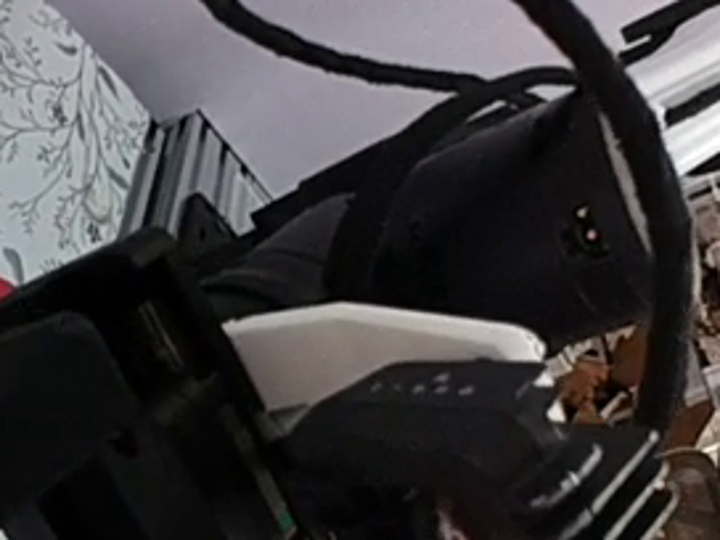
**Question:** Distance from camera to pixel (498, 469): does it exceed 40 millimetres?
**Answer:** Yes

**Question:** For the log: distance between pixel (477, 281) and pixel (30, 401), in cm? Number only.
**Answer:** 10.3

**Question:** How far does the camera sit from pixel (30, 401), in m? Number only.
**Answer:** 0.134

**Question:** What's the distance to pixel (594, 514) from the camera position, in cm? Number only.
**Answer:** 10.4

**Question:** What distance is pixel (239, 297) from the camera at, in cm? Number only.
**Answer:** 20.6

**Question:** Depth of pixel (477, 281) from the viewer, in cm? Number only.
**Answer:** 19.9

